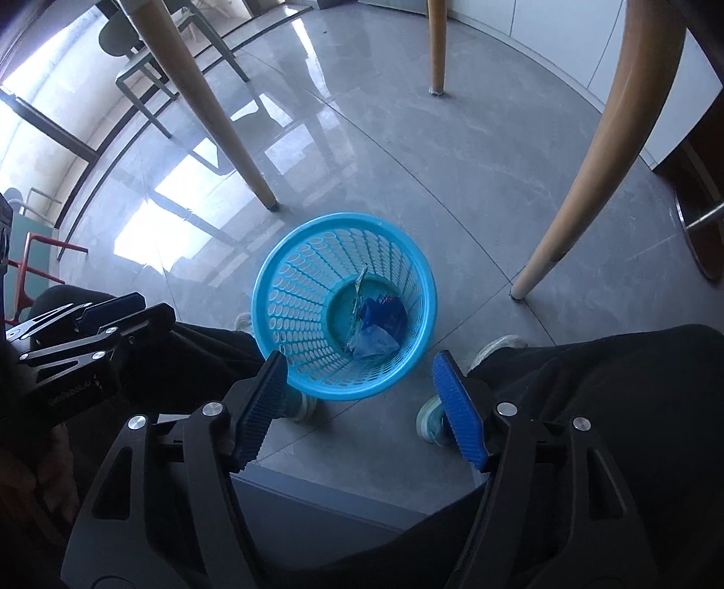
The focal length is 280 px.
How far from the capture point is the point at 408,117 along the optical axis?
71.2 cm

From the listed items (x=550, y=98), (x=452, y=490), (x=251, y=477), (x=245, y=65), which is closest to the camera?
(x=251, y=477)

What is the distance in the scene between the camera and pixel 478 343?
0.561 metres

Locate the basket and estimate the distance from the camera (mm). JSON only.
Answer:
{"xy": [271, 295], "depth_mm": 434}

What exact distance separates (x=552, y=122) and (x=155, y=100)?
2.144 m

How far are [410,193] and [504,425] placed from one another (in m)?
0.658

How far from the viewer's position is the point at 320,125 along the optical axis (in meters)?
0.767

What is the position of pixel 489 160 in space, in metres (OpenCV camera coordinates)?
(0.348, -0.341, 0.638)

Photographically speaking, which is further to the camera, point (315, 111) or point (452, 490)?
point (315, 111)

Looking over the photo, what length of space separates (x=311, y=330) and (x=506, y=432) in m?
0.508

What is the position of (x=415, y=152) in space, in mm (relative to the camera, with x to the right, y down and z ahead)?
(151, -361, 683)

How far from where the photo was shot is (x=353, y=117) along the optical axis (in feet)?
2.458

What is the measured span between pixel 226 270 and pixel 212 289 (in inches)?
2.79

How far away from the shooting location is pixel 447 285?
0.600m

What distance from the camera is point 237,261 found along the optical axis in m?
0.718

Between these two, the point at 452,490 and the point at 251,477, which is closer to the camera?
the point at 251,477

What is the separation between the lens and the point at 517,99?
0.661 metres

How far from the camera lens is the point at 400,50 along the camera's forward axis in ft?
2.615
